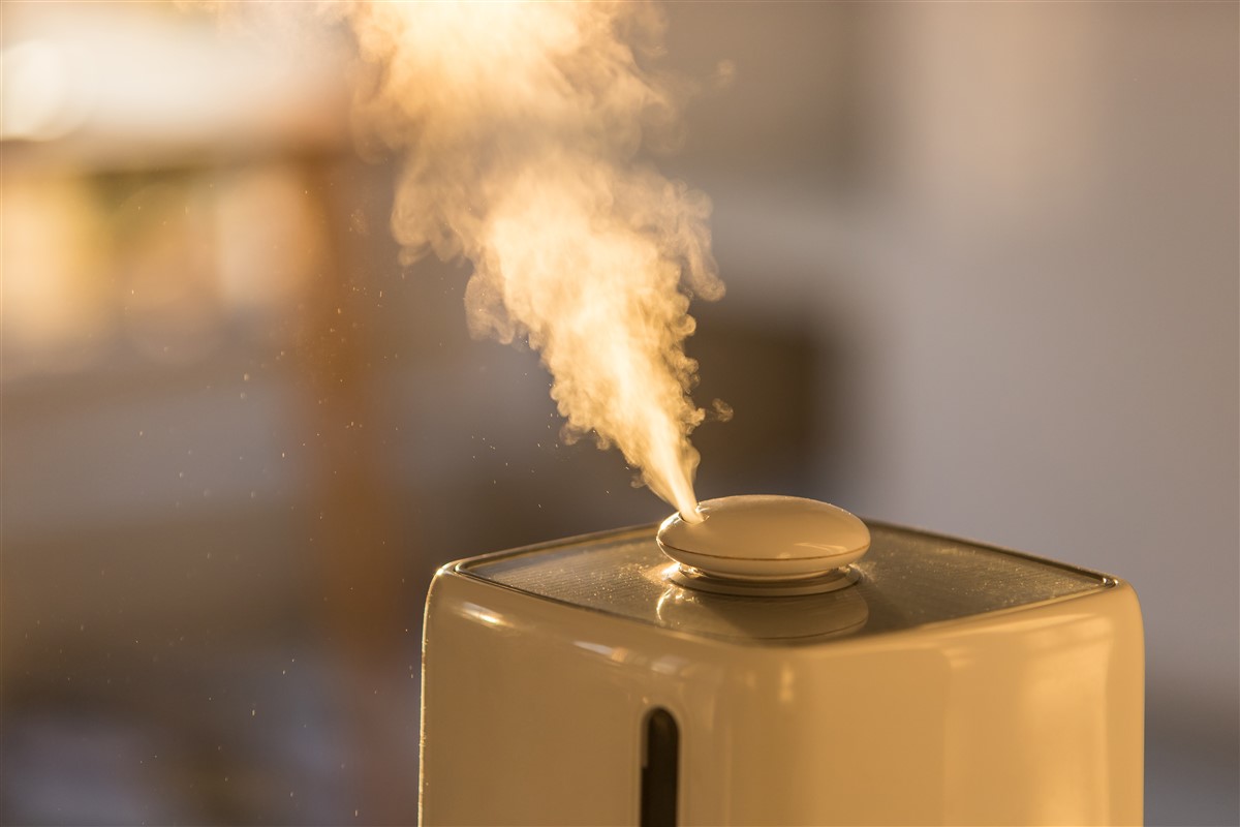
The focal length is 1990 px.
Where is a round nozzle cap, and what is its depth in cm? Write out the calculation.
Pixel: (765, 540)
Edges: (658, 540), (867, 537)
Apparent size = sqrt((867 - 658)^2 + (540 - 537)^2) = 209 px
Actual size ≈ 6.5 cm
Depth = focal length * actual size / apparent size = 1990 * 6.5 / 209 = 61.9 cm
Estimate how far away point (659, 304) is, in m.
0.78
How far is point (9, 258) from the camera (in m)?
0.84
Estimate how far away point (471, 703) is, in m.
0.63
